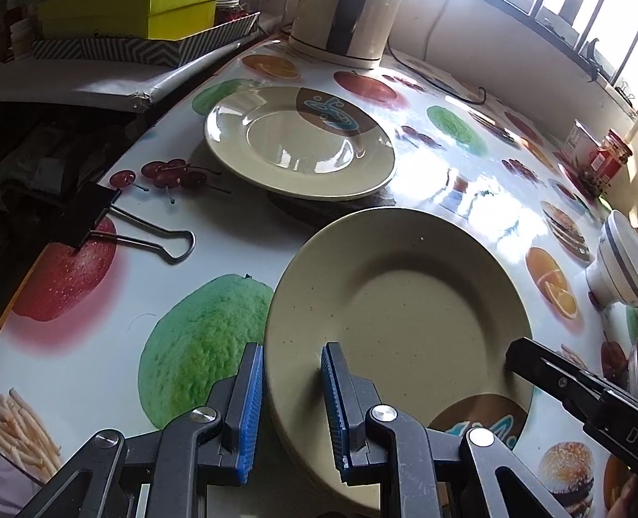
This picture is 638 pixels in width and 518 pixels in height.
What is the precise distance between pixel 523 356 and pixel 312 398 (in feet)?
0.366

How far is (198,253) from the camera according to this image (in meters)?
0.169

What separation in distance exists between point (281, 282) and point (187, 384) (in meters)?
0.064

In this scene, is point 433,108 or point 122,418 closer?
point 122,418

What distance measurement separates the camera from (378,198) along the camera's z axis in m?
0.232

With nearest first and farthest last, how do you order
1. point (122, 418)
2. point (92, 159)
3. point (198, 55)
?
point (122, 418) < point (198, 55) < point (92, 159)

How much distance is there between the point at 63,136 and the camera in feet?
1.540

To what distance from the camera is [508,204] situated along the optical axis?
290mm

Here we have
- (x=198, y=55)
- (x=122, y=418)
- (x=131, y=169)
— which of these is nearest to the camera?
(x=122, y=418)

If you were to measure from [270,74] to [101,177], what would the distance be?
0.225 m

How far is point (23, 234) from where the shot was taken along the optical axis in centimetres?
64.3

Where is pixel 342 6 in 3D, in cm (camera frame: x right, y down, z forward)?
(3.5, -28.7, 28.2)

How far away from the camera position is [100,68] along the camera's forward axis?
0.280 metres

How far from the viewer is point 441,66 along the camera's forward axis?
0.580 meters

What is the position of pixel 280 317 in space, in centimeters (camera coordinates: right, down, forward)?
(-1.5, 2.3, 12.6)

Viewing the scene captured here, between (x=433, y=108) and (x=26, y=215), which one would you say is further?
(x=26, y=215)

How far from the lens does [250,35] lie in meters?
0.431

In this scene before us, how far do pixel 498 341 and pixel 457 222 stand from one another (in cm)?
11.8

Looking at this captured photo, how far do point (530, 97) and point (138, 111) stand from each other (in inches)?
30.61

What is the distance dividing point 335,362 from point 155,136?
0.217 meters

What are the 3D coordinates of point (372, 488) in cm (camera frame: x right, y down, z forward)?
(2.2, 8.4, 9.6)

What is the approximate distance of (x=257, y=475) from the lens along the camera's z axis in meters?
0.113

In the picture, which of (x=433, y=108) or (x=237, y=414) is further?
(x=433, y=108)
